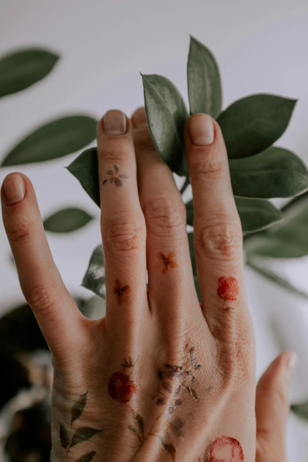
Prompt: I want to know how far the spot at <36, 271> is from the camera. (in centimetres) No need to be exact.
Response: Around 24 centimetres.

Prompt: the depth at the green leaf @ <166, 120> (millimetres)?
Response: About 237 millimetres from the camera.

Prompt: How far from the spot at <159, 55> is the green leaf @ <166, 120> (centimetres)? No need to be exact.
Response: Roughly 9 centimetres.

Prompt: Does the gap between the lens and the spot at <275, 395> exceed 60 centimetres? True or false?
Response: False.

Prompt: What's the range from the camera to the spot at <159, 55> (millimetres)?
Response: It's about 315 millimetres away.

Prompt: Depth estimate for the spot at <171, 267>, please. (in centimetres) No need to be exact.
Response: Somewhere near 25 centimetres.

